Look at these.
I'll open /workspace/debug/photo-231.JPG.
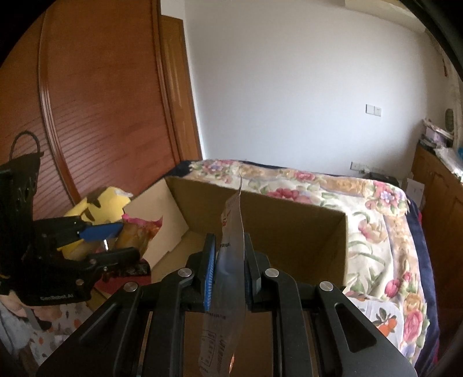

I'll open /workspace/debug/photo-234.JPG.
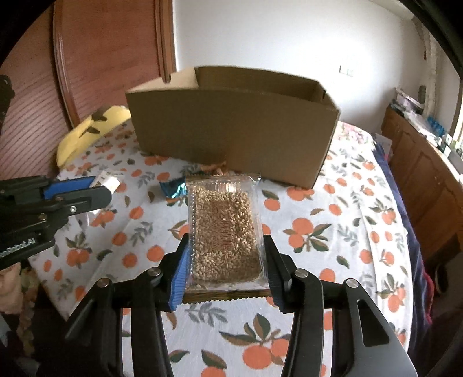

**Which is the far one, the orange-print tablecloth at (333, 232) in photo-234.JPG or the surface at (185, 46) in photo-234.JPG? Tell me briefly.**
the surface at (185, 46) in photo-234.JPG

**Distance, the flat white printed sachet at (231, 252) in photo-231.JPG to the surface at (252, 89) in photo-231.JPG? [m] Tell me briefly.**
My estimate is 1.83 metres.

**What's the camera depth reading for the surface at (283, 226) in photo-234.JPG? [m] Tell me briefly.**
Its depth is about 0.20 metres.

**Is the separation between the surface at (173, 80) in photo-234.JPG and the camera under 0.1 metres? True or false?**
False

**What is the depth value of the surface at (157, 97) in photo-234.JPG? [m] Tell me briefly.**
Roughly 0.21 metres from the viewpoint.

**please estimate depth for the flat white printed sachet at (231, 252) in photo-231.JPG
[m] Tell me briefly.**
0.10 metres from the camera.

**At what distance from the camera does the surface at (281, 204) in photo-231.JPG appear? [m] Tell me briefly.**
0.22 metres or so.

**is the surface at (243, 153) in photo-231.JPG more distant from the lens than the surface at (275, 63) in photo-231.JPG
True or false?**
True

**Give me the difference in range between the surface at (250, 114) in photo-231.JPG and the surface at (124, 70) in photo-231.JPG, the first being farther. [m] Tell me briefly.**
Estimated 1.10 metres.

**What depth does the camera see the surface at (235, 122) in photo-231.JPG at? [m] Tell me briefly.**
I'd estimate 1.85 metres.

